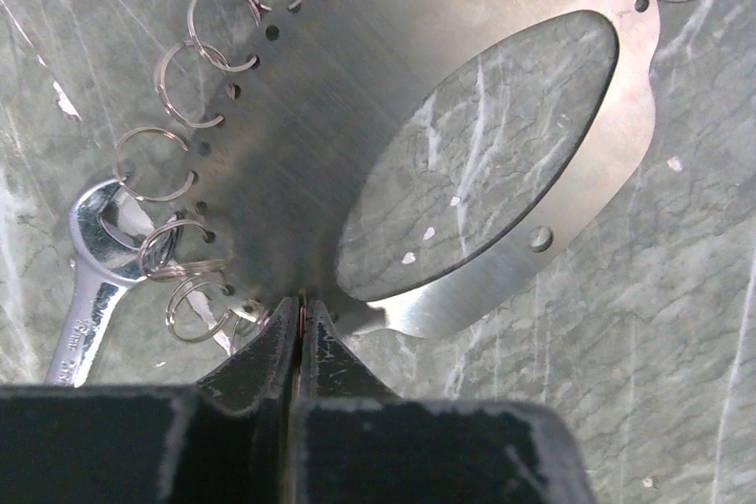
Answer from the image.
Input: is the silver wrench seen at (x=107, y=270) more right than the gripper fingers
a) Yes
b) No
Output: b
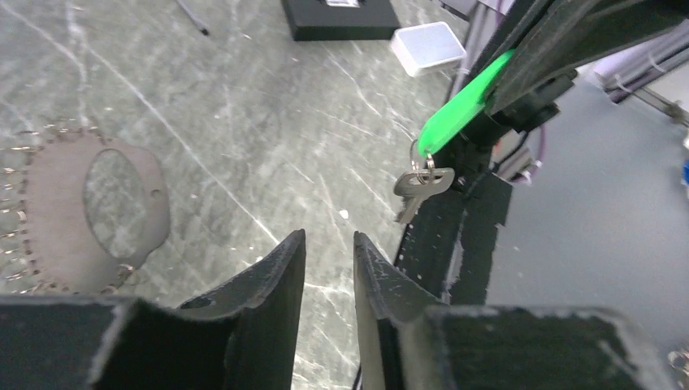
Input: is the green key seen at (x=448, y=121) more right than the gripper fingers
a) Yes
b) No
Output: a
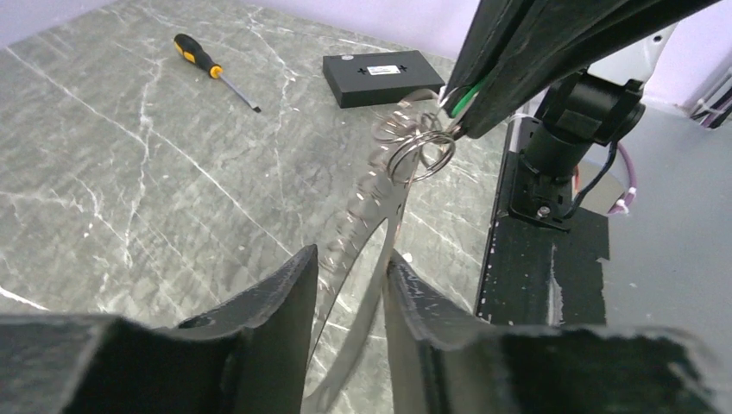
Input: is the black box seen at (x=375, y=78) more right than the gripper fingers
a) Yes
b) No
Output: a
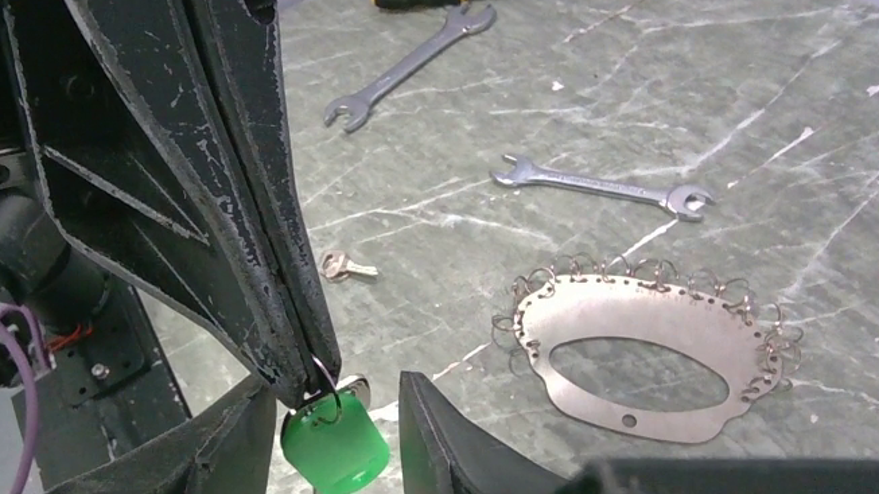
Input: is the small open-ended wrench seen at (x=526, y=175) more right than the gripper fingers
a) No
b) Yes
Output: b
